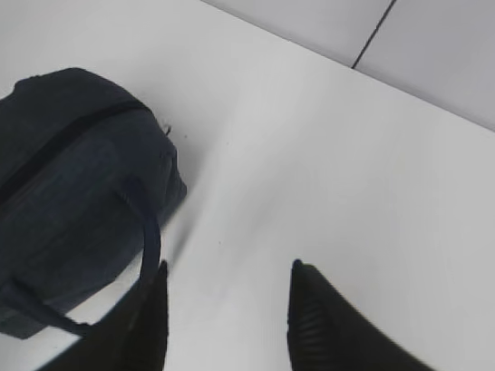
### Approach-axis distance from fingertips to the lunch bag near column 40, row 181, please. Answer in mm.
198

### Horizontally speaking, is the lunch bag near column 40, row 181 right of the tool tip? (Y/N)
N

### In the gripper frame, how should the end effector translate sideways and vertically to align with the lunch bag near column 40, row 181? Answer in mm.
130 left and 46 down

